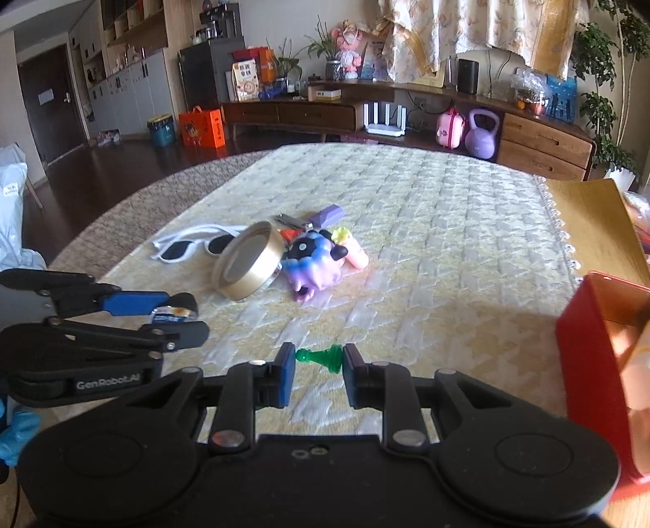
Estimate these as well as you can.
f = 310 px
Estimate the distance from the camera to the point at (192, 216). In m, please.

Around 0.41 meters

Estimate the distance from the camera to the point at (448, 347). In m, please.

Around 0.23 meters

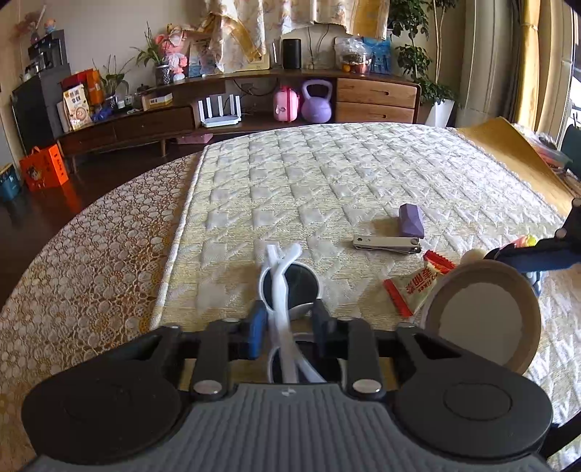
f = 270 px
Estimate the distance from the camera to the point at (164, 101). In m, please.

Around 1.40 meters

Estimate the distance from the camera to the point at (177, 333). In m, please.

Around 0.09 meters

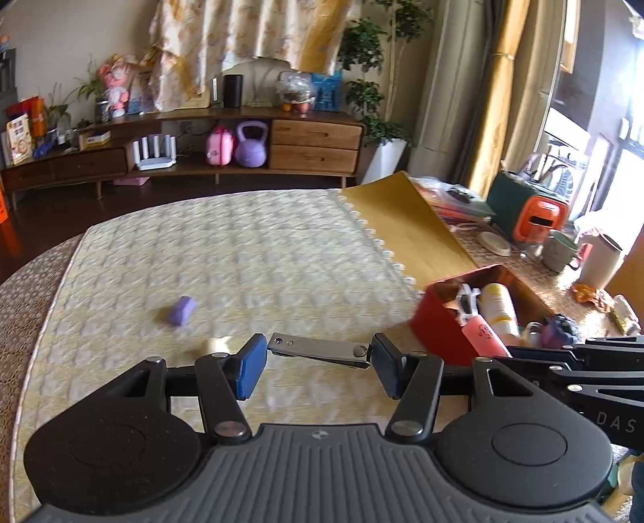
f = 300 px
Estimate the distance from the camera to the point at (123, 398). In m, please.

Around 0.06 meters

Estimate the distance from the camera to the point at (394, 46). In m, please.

Around 1.41 meters

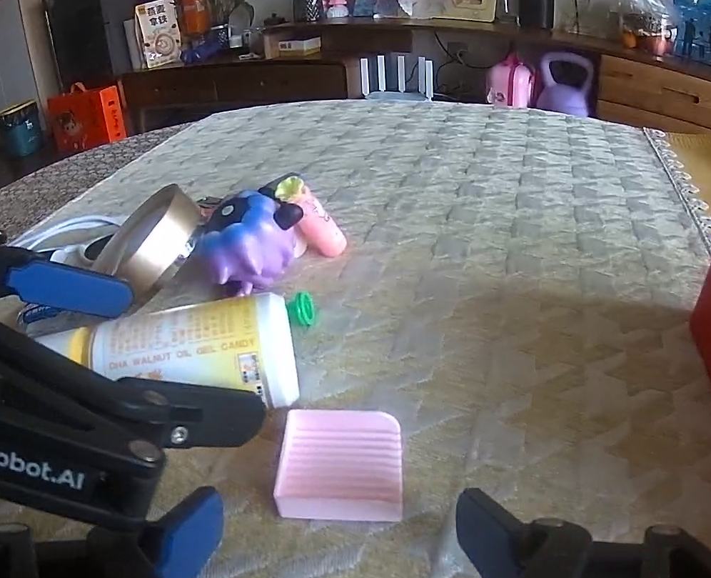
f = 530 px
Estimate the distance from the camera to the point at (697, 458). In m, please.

Around 0.18 meters

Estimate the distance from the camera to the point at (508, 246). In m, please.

Around 0.32 meters

